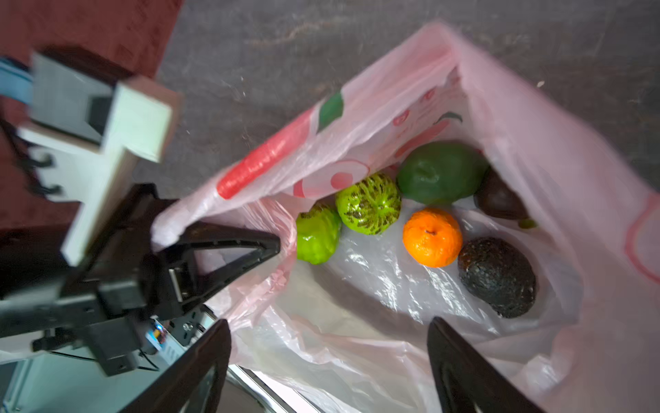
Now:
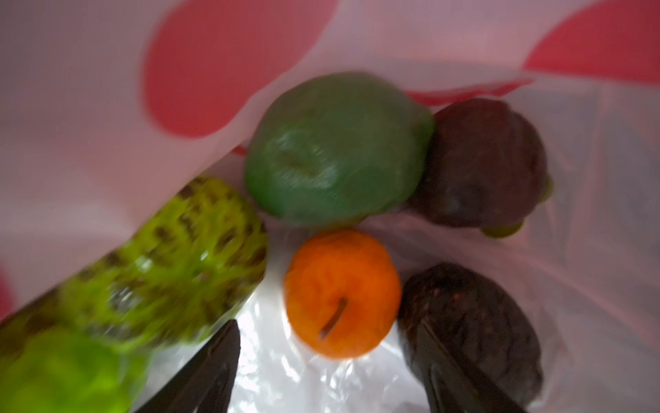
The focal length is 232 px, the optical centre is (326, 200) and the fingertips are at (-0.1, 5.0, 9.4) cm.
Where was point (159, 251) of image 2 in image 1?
[373, 193]
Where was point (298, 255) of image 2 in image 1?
[415, 215]
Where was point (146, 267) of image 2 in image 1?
[369, 197]
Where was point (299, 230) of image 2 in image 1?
[414, 208]
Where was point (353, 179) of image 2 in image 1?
[446, 181]
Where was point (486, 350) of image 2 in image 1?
[497, 266]
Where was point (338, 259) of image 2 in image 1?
[433, 217]
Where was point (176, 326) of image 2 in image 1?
[370, 220]
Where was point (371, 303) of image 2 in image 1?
[445, 237]
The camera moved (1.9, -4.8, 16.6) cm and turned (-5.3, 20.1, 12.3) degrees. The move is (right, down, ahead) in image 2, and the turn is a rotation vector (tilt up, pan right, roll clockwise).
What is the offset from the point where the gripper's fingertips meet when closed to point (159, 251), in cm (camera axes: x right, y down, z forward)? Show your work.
Match in image 1: (373, 193)
Lens distortion: small
Without the rotation = (373, 193) rotated by (5.3, -20.1, -12.3) degrees = (286, 170)
Shift in x = 286 - 159 = 127 px
Pixels from centre = 286 - 326 = -40 px
Depth = (focal length * move right - pixels from centre * move ahead) / shift = (232 * 1.9 - (-40) * 16.6) / 127 = (440.8 - (-664)) / 127 = 1104.8 / 127 = 8.7 cm
Right of the camera = (x - centre x) * depth / focal length = (159 - 326) * 8.7 / 232 = -6.3 cm
Down from the camera = (y - centre y) * depth / focal length = (251 - 200) * 8.7 / 232 = 1.9 cm
Offset = (right, down, depth) - fingertips = (-6.3, 1.9, 8.7) - (-0.1, 5.0, 9.4) = (-6.2, -3.1, -0.7) cm
Would closing now pinch that exact spot? no
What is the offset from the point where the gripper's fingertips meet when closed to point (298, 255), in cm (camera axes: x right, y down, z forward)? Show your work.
Match in image 1: (415, 215)
Lens distortion: small
Without the rotation = (415, 215) rotated by (5.3, -20.1, -12.3) degrees = (329, 184)
Shift in y = 184 - 255 = -71 px
Pixels from centre = 184 - 200 = -16 px
Depth = (focal length * move down - pixels from centre * move ahead) / shift = (232 * (-4.8) - (-16) * 16.6) / (-71) = (-1113.6 - (-265.6)) / (-71) = -848 / (-71) = 11.9 cm
Right of the camera ~ -1.4 cm
Down from the camera ~ 2.6 cm
Offset = (right, down, depth) - fingertips = (-1.4, 2.6, 11.9) - (-0.1, 5.0, 9.4) = (-1.3, -2.4, 2.5) cm
Would closing now pinch that exact spot? no
